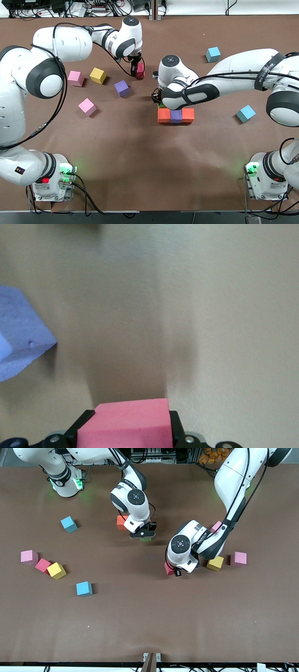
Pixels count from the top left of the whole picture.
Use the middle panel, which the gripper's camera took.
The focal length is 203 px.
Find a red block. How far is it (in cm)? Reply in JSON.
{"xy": [126, 431], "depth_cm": 11.7}
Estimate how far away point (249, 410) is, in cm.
18.0
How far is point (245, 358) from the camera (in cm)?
17.5
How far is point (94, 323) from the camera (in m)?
0.182
